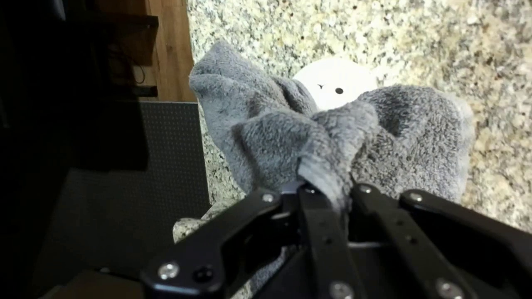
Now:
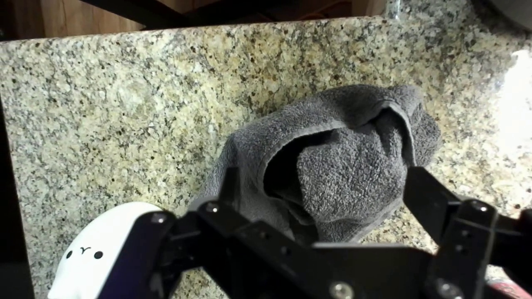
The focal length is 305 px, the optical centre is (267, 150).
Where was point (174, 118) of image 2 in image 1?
out of view
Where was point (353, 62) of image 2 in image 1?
out of view
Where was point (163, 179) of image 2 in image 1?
[364, 33]
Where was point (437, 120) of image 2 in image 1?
out of view
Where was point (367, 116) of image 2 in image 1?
out of view
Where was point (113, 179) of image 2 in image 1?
[302, 36]
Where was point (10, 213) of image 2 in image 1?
[115, 126]
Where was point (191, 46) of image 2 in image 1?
out of view
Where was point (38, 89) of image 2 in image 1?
out of view
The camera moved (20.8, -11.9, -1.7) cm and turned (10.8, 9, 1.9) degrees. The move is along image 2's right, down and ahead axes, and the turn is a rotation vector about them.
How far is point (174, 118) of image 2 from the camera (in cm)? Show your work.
Same point in image 1: out of view, so can't triangulate
Estimated depth ≈ 42.7 cm
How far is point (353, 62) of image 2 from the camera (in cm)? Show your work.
Same point in image 1: out of view, so can't triangulate
Estimated depth ≈ 37.9 cm
